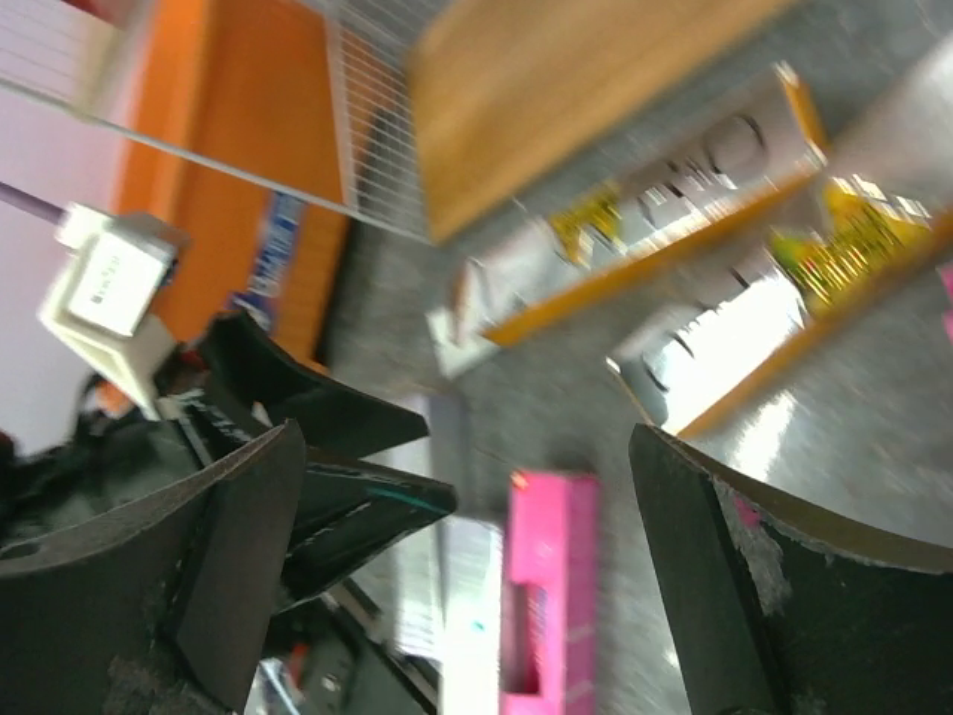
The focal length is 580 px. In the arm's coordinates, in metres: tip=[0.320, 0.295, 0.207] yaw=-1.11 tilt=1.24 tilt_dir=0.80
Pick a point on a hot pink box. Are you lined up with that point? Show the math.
Hot pink box: pixel (554, 507)
Spot straight below the gripper: (741, 463)
Offset right in the image ≈ -0.089 m
Offset up in the image ≈ -0.020 m
Image right, in the arm's axes = (cos(yaw), sin(yaw)) = (cos(-1.11), sin(-1.11)) = (0.445, -0.896)
Image up, in the arm's axes = (-sin(yaw), cos(yaw)) = (0.896, 0.445)
Move = offset right · image right + offset up · image up = -0.089 · (0.445, -0.896) + (-0.020) · (0.896, 0.445) = (-0.058, 0.071) m
Goal = tip + move = (0.320, 0.295) + (-0.058, 0.071) = (0.262, 0.366) m
Length of the move = √((-0.058)² + 0.071²) = 0.092 m
Lined up (within 0.02 m)? 0.092 ≥ 0.02, so no
